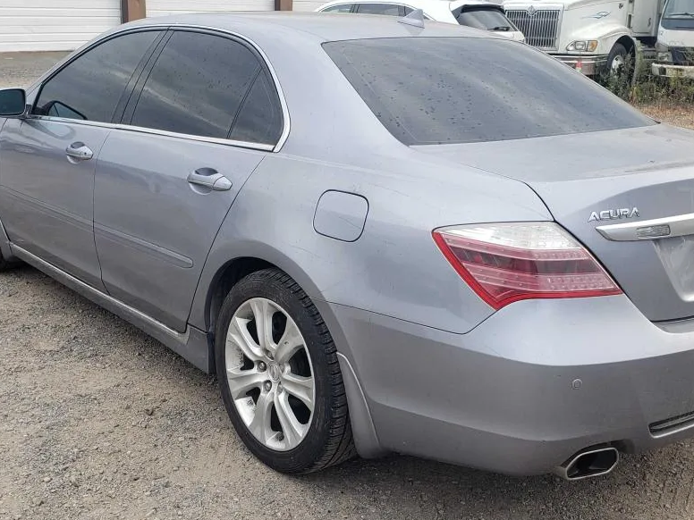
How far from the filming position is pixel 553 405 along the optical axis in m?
2.45

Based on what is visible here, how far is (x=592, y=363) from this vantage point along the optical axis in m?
2.45

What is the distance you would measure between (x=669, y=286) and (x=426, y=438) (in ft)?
2.70

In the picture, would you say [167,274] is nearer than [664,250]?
No

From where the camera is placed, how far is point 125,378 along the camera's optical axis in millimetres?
3974

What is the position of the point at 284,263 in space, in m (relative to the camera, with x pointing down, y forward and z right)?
(0.01, 2.95, -0.20)

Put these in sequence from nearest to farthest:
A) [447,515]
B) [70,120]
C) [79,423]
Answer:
[447,515] < [79,423] < [70,120]

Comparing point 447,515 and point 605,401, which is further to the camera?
point 447,515

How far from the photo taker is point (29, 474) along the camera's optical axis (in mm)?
3157

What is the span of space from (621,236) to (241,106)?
156cm

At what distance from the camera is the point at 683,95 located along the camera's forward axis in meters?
14.2

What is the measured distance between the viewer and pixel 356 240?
2749 mm

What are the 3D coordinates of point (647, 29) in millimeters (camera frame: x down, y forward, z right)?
(-3978, 15875, 5196)

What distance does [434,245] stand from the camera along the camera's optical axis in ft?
8.42

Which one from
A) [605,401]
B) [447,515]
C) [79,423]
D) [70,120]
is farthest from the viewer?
[70,120]

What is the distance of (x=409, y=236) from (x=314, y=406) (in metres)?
0.71

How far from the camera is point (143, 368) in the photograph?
409 centimetres

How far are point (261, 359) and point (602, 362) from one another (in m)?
1.23

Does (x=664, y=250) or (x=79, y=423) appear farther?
(x=79, y=423)

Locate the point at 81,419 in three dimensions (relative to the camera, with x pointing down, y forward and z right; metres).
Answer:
(0.63, 3.59, -1.05)

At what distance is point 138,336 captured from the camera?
4460mm

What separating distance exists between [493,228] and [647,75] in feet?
44.7

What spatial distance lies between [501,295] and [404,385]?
42cm
